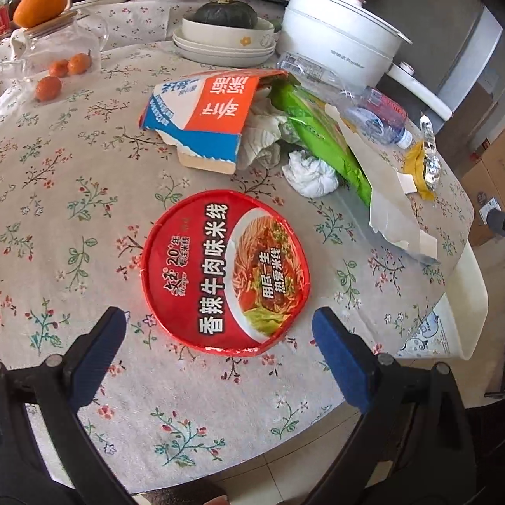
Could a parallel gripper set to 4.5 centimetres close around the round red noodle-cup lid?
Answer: no
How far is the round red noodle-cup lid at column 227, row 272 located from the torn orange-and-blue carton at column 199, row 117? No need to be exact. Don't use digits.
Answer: thirteen centimetres
